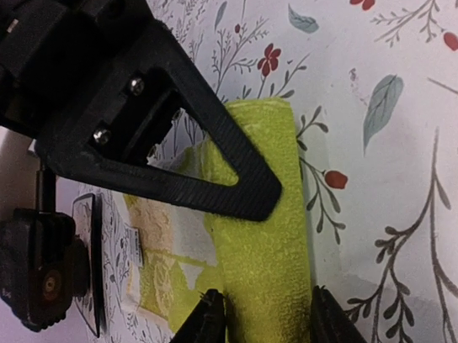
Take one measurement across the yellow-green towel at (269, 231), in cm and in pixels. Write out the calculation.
Physical size ≈ 3.5 cm
Edge pixels: (212, 236), (305, 228)
Size in pixels = √((305 - 212)² + (236 - 228)²) = 93 px
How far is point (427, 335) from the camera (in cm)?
7.3
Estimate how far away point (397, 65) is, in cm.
9.8
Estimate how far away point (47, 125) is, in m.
0.08
